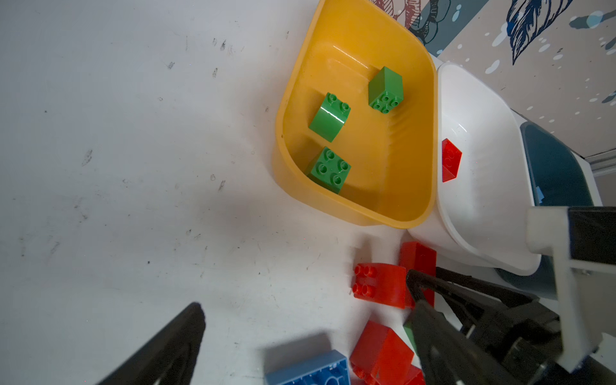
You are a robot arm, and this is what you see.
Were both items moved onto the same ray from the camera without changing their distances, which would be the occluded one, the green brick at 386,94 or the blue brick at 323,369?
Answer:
the green brick
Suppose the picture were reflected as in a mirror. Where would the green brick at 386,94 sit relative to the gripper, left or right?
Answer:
left
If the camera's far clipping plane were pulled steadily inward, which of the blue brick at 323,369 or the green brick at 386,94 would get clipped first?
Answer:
the green brick
